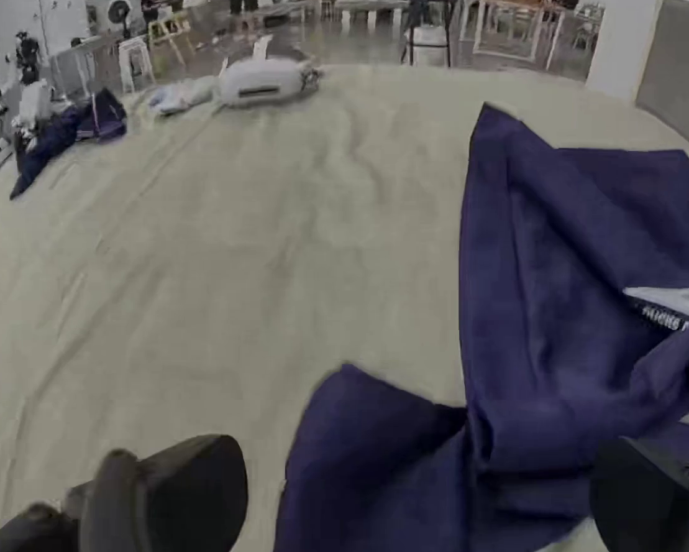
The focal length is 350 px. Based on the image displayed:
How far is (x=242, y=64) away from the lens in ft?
1.887

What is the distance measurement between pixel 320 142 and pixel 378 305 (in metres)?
0.296

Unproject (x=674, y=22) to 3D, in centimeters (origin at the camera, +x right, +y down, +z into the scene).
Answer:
(84.3, -72.5, 49.0)

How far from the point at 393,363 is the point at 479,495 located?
10.0 cm

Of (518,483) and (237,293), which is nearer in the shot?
(518,483)

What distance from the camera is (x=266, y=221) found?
341 millimetres

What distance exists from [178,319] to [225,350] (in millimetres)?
56

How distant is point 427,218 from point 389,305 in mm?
114

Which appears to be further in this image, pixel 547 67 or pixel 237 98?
pixel 547 67

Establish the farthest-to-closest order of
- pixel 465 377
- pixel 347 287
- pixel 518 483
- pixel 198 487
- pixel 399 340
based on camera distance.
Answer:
pixel 347 287
pixel 399 340
pixel 465 377
pixel 518 483
pixel 198 487

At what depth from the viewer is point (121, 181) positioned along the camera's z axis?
446 millimetres

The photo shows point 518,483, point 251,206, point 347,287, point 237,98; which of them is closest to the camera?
point 518,483

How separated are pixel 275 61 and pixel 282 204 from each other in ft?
1.264

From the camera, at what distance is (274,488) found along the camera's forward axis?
17.4cm

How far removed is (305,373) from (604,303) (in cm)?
22.6

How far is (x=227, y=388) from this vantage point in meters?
0.221

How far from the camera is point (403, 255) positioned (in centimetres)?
29.5

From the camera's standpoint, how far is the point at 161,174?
0.443 metres

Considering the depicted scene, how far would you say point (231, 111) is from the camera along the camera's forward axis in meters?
0.598

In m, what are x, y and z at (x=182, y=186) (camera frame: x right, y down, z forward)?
(-0.205, -0.108, 0.409)

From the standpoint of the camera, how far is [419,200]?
35.1cm

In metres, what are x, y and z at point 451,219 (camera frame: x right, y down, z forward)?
(0.102, -0.055, 0.326)

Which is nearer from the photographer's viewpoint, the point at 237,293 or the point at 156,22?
the point at 237,293
